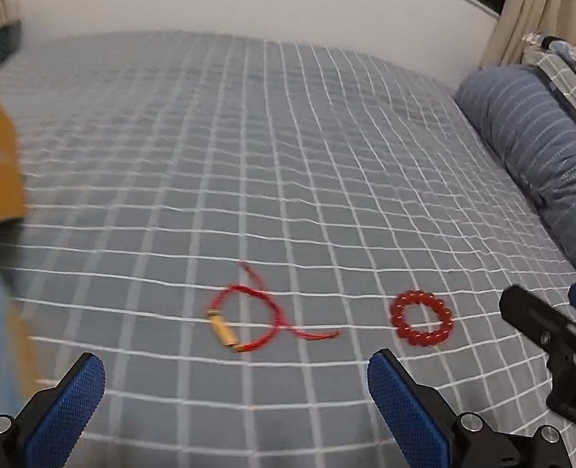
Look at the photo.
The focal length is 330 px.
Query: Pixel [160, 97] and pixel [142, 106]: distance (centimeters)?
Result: 5.2 cm
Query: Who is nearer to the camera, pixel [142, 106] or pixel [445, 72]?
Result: Pixel [142, 106]
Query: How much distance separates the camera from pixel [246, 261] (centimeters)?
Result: 32.3 cm
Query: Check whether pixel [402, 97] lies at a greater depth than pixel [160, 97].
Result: Yep
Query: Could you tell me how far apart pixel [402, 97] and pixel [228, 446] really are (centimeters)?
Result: 92.7 cm
